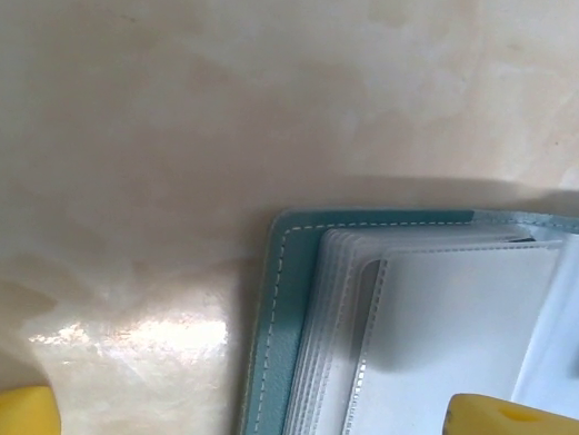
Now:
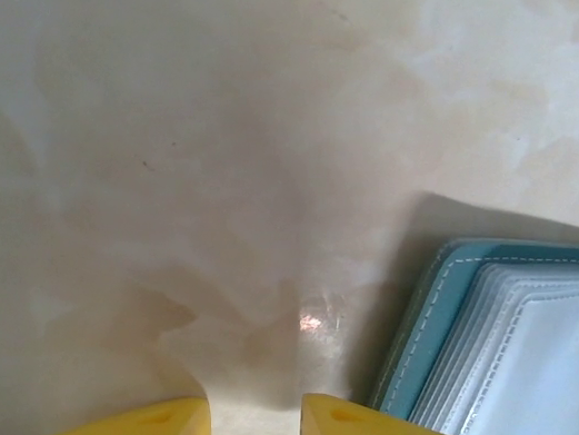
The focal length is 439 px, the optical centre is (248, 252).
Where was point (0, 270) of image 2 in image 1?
out of view
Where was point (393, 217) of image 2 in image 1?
[235, 195]
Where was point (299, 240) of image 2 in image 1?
[143, 224]
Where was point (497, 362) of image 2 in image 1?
[371, 321]
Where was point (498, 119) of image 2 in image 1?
[318, 97]
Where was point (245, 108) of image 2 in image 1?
[58, 108]
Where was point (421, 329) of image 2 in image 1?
[275, 297]
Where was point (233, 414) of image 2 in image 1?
[120, 396]
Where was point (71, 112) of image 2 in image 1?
out of view
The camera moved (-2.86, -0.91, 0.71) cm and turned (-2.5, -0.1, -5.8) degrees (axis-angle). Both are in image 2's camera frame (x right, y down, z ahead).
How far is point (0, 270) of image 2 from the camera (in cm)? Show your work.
In image 1: out of view, so can't triangulate
Depth ≈ 6.4 cm
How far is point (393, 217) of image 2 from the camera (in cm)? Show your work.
In image 1: (235, 195)
Lens distortion: small
With the camera's turn undone = (235, 195) rotated by (2.5, 0.1, 5.8) degrees = (243, 174)
Parallax in x = 243 - 393 = -150 px
Pixels from centre = 243 - 248 = -5 px
Depth = (focal length · move right - pixels from centre · move ahead) / parallax = (439 · (-2.86) - (-5) · 0.71) / (-150) = (-1255.54 - (-3.55)) / (-150) = -1251.99 / (-150) = 8.3 cm
